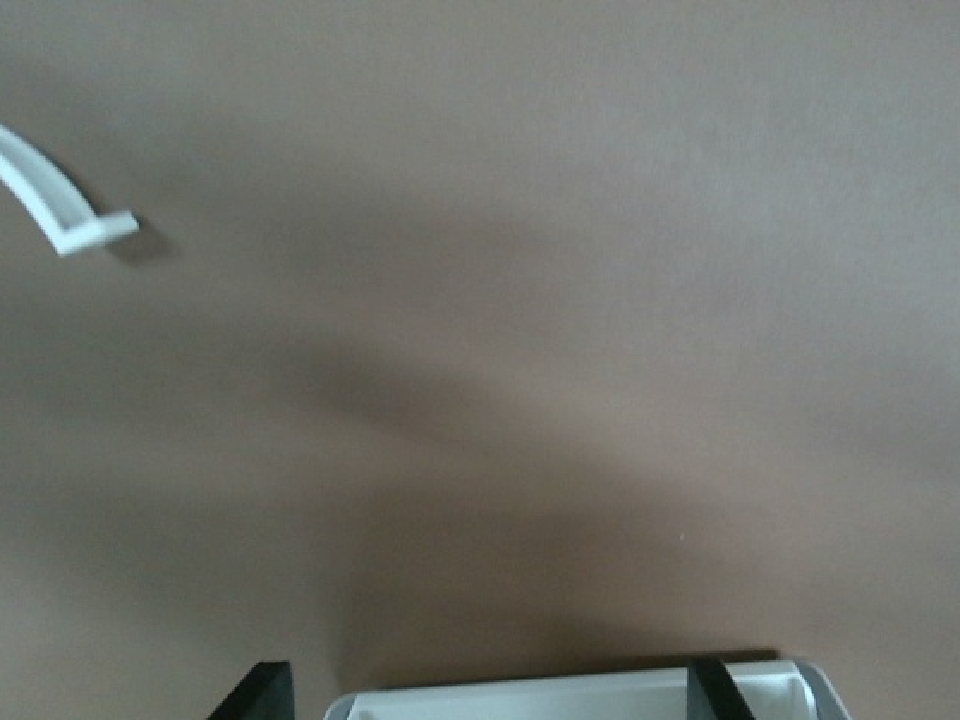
The white curved strip: left or right of the hand?
1) right
2) left
=> 2) left
up or down, end-effector frame, gripper line to the white curved strip, how far
1) down 15.3 cm
2) up 15.3 cm
=> 2) up 15.3 cm
How far must the jaws travel forward to reach the level of the white curved strip?
1) 13.0 cm
2) 52.8 cm
3) 106.5 cm
4) 26.2 cm
=> 1) 13.0 cm
